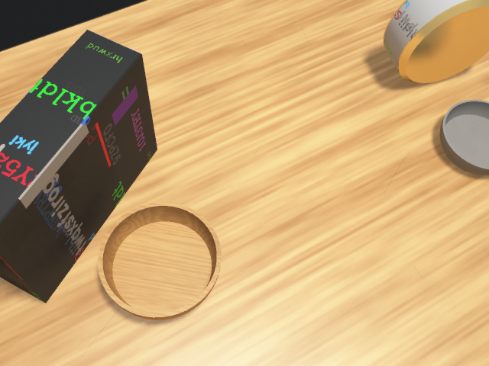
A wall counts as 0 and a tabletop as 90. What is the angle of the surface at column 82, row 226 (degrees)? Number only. 0
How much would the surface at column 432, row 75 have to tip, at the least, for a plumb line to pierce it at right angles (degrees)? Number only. 90
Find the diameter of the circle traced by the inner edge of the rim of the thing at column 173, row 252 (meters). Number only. 0.068
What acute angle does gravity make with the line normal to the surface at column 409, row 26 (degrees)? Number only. 66
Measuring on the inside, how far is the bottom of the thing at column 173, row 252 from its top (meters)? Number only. 0.017
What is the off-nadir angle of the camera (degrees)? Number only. 29
